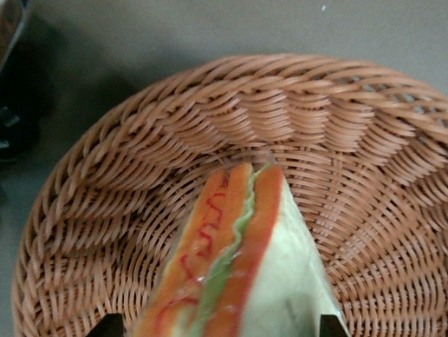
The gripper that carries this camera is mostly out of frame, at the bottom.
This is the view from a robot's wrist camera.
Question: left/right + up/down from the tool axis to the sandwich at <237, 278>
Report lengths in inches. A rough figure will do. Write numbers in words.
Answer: right by zero inches, up by one inch

